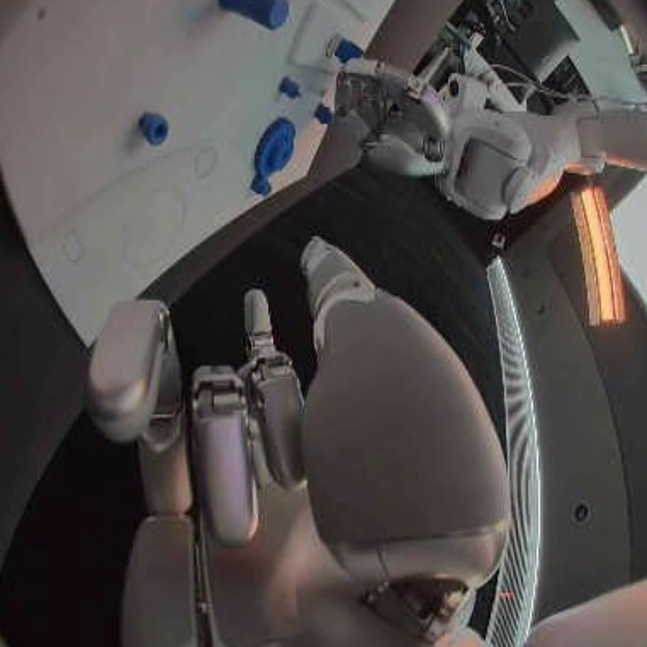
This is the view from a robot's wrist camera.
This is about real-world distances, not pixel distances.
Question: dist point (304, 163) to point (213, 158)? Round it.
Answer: about 23 cm

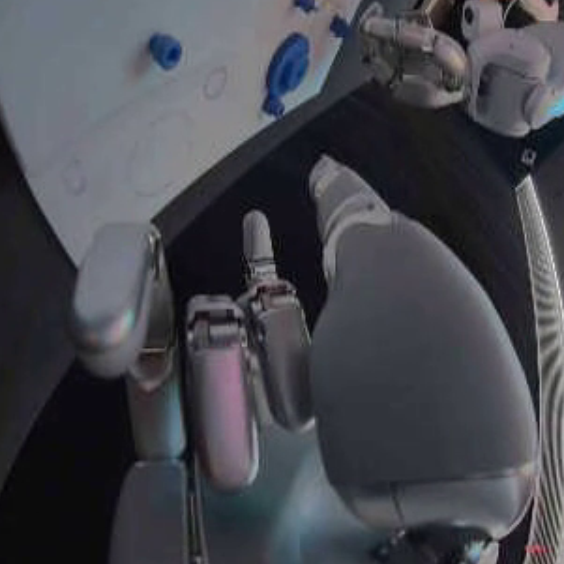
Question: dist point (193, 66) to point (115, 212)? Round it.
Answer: about 10 cm

